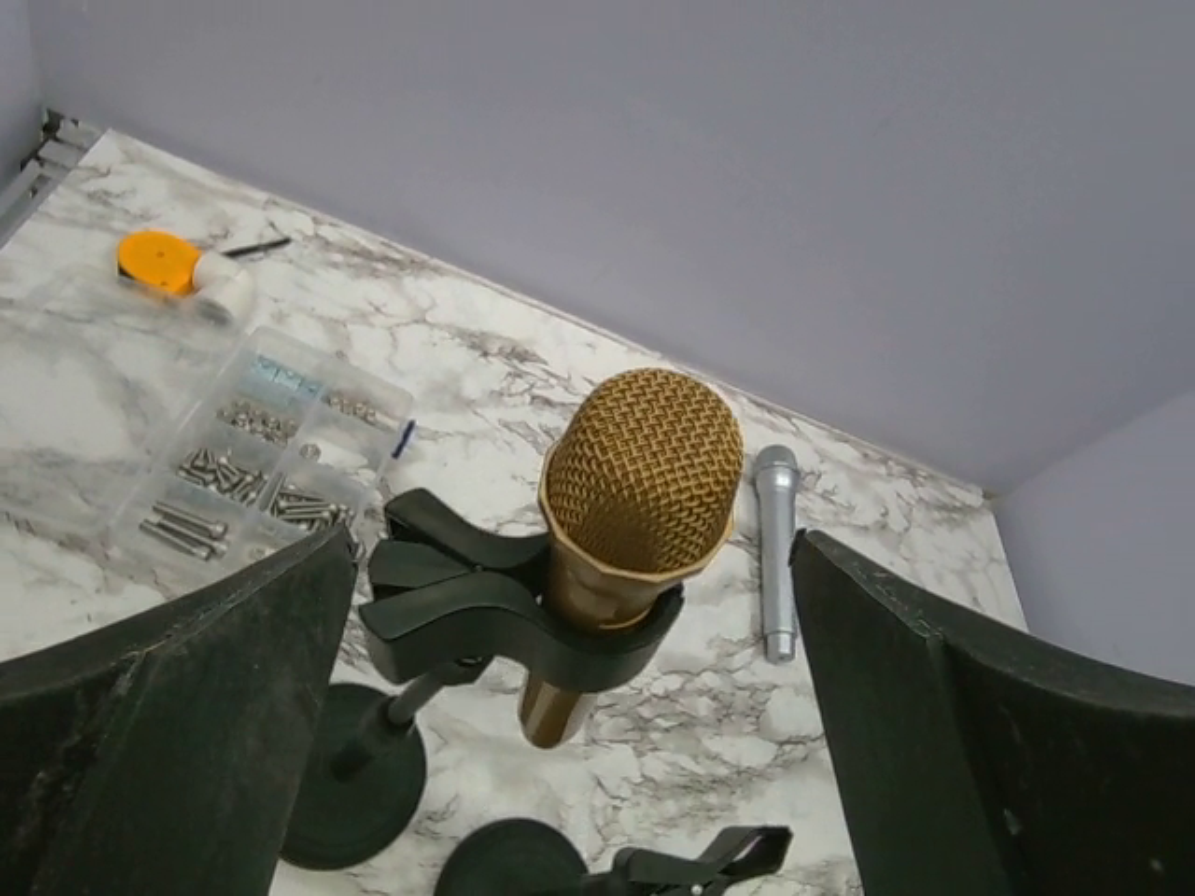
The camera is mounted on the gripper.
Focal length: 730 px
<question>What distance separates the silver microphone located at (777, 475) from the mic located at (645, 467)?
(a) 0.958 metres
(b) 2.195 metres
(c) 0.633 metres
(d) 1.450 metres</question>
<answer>(c) 0.633 metres</answer>
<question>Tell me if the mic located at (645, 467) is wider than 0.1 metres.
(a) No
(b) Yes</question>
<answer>(a) No</answer>
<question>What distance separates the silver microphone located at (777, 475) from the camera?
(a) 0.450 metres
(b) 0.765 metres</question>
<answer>(b) 0.765 metres</answer>
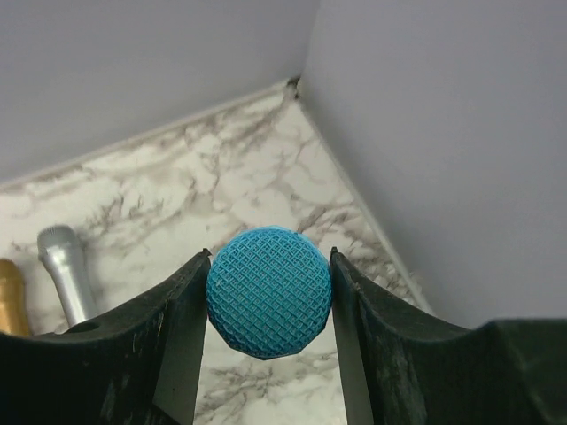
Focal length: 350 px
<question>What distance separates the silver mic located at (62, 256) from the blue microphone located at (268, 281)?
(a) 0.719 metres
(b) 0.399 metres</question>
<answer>(b) 0.399 metres</answer>
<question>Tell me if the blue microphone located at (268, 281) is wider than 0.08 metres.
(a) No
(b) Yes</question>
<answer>(a) No</answer>
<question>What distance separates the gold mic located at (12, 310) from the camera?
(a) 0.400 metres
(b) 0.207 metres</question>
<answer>(a) 0.400 metres</answer>
